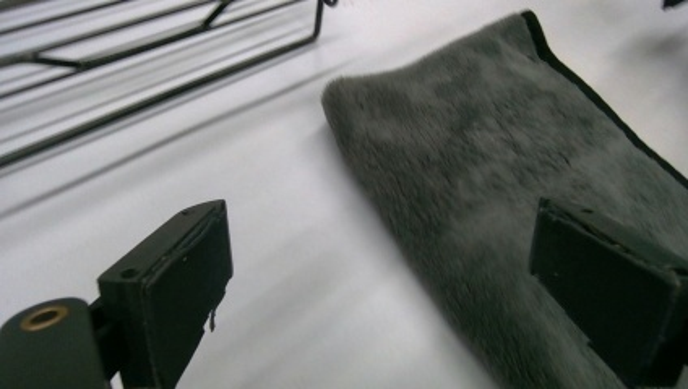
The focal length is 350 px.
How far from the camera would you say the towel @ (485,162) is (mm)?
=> Maybe 165 millimetres.
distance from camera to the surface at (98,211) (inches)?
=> I'd say 6.1 inches.
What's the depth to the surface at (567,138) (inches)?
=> Close to 7.2 inches.
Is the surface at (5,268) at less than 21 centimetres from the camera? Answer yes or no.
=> yes
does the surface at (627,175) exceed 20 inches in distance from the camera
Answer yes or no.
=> no
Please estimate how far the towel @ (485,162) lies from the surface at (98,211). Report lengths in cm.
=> They're about 17.7 centimetres apart.
